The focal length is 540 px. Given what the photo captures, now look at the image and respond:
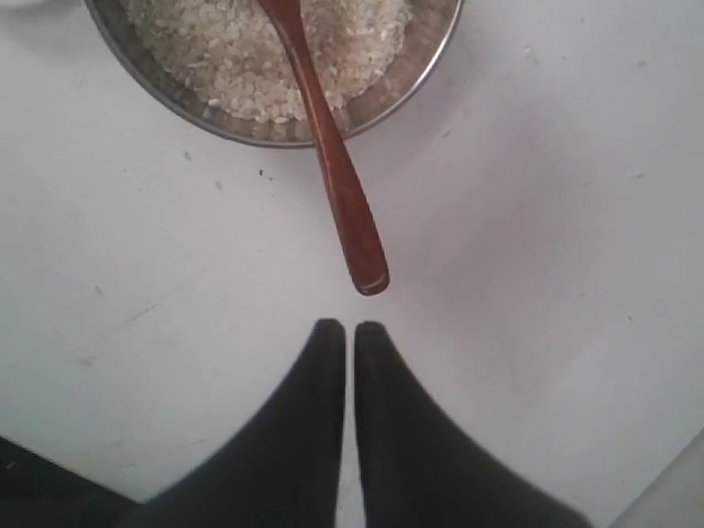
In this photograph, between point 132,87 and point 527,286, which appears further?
point 527,286

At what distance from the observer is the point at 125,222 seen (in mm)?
271

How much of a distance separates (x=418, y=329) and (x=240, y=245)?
0.390 ft

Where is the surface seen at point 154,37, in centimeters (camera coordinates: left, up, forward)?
(7.8, 8.1, 21.9)

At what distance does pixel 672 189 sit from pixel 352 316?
22.5 centimetres

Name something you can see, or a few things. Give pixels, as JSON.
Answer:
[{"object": "spoon", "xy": [329, 165]}]

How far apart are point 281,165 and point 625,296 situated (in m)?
0.245

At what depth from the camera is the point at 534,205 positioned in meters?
0.330

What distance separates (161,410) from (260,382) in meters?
0.054

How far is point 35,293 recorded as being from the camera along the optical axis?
26.8cm

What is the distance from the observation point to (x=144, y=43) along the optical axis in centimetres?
21.8

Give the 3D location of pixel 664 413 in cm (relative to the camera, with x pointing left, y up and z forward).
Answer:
(-22.7, -12.5, 39.6)

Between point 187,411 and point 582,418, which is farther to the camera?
point 582,418

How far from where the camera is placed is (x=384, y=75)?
234 mm

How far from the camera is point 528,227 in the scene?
333mm

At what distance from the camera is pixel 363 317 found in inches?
12.44

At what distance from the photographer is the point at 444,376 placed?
34.0 centimetres

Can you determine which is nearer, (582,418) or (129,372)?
(129,372)
